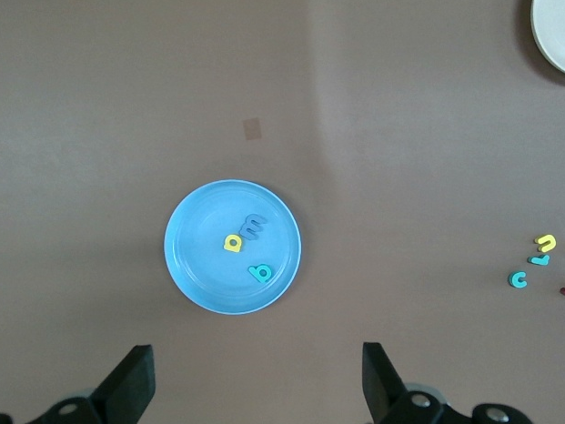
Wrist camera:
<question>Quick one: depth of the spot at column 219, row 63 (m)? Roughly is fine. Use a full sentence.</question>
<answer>The scene depth at the spot at column 219, row 63 is 0.51 meters.</answer>
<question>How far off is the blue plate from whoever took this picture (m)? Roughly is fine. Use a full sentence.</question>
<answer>From the viewpoint of this photo, the blue plate is 0.53 meters away.</answer>
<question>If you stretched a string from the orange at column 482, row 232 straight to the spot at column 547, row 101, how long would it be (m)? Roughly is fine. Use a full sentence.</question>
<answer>No orange in view, so I can't say.</answer>
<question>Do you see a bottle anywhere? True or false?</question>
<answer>false</answer>
